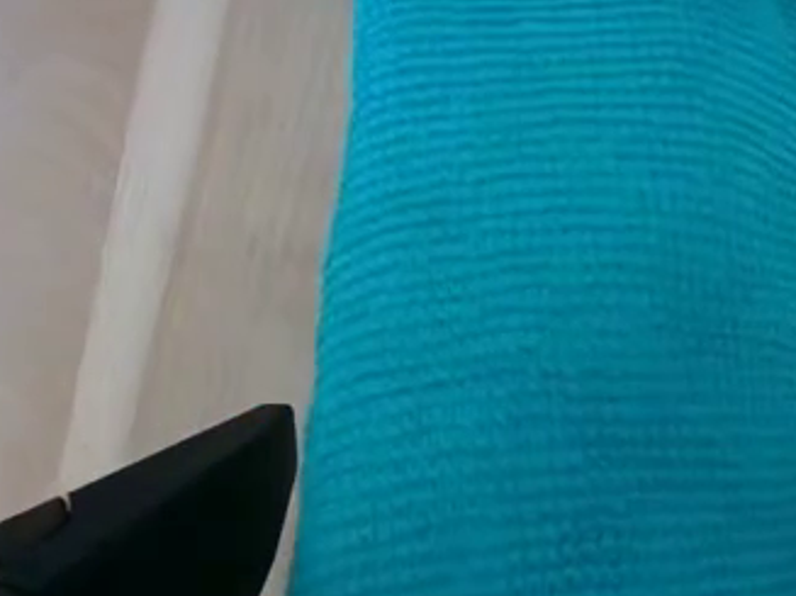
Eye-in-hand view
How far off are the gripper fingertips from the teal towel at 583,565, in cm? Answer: approximately 2.8 cm
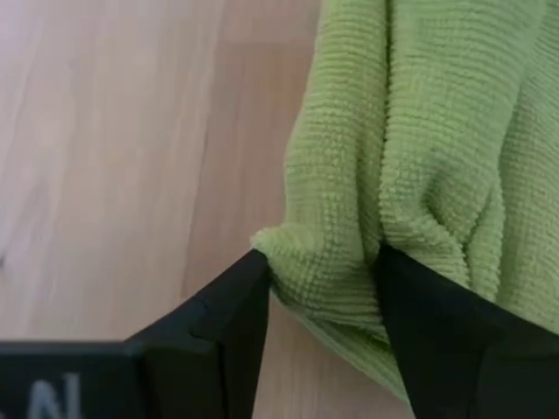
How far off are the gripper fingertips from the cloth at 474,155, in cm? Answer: approximately 5.7 cm
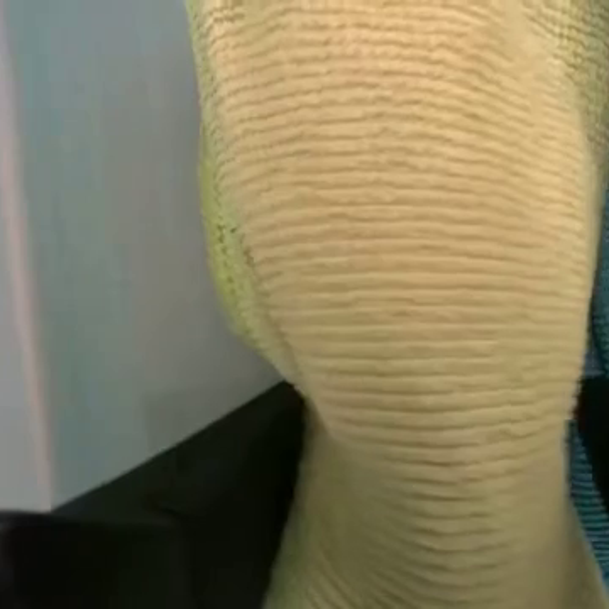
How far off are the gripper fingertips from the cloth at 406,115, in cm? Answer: approximately 6.0 cm
